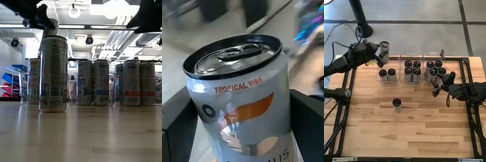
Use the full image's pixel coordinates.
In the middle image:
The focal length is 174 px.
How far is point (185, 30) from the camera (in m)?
3.45
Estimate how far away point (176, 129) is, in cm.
6.8
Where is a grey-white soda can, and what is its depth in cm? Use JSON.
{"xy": [239, 98], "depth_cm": 7.9}
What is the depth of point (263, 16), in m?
2.90
